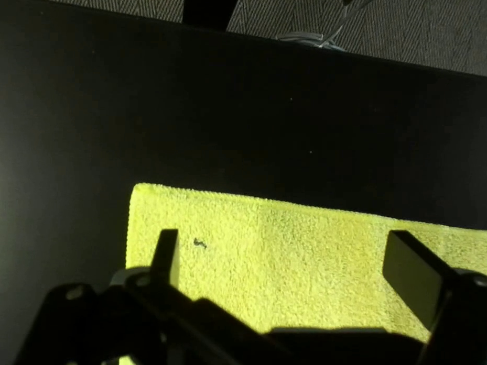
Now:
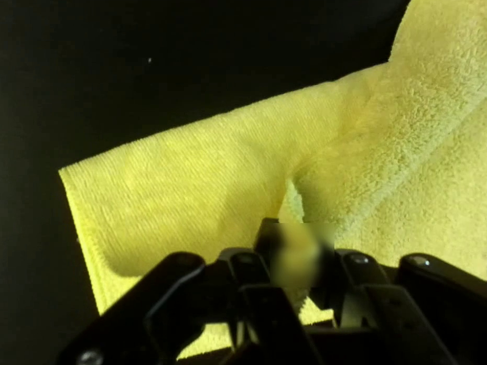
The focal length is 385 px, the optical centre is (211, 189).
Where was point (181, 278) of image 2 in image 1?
on the gripper
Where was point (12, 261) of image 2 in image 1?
out of view
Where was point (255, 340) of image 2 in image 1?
on the gripper
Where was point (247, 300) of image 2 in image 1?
on the gripper
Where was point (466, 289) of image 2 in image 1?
on the gripper
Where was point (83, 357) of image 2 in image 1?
on the gripper
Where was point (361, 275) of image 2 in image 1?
on the gripper
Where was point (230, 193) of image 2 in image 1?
out of view
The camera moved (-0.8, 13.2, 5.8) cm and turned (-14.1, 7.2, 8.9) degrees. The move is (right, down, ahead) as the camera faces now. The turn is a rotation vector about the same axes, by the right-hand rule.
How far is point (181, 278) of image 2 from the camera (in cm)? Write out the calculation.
Same point in image 1: it moves with the camera, so can't triangulate
Estimated depth ≈ 11.3 cm
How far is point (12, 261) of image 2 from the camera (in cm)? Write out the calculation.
Same point in image 1: out of view, so can't triangulate
Estimated depth ≈ 22.8 cm
